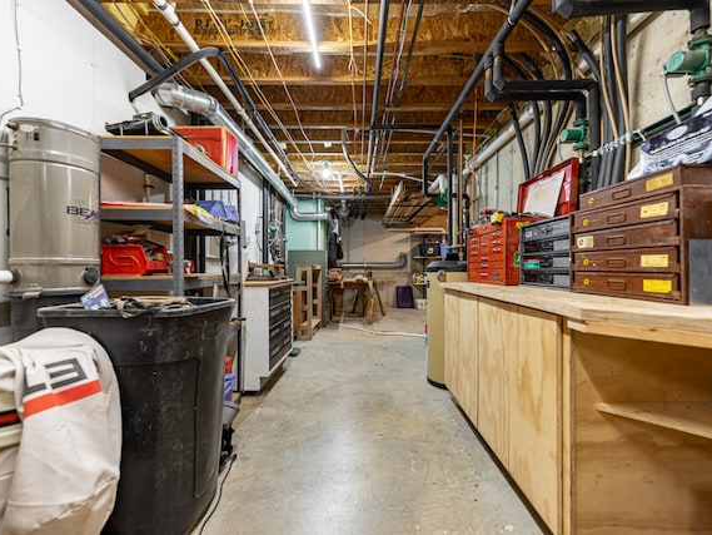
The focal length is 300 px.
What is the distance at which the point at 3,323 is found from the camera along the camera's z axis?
1.26 metres

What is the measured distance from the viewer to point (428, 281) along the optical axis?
2.67m

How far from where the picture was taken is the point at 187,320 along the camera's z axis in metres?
1.03

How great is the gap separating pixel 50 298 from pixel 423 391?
2346mm

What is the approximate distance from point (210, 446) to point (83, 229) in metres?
1.03

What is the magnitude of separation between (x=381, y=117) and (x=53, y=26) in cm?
250

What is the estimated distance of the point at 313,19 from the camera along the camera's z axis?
6.06 ft

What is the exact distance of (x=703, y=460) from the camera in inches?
36.8

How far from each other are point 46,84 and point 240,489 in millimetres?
2071

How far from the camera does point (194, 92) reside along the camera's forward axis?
2.17m

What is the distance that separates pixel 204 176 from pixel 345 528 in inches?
84.9

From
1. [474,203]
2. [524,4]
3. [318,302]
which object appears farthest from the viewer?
[318,302]

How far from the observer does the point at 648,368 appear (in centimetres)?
93

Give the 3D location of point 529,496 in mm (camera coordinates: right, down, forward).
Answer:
(662, 868, 1119)

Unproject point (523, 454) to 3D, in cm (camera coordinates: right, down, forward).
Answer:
(67, 74, 117)

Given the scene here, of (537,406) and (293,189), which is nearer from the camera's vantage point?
(537,406)

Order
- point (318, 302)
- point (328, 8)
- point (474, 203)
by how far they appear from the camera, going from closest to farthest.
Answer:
1. point (328, 8)
2. point (474, 203)
3. point (318, 302)

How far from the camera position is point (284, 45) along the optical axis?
211 cm

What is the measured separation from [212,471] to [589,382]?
1.44 meters

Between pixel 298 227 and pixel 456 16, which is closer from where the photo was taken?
pixel 456 16

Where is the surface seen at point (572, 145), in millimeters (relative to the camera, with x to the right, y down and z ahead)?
(1381, -774, 1871)

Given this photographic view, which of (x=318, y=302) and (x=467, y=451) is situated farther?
(x=318, y=302)

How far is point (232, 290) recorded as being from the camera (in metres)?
2.44
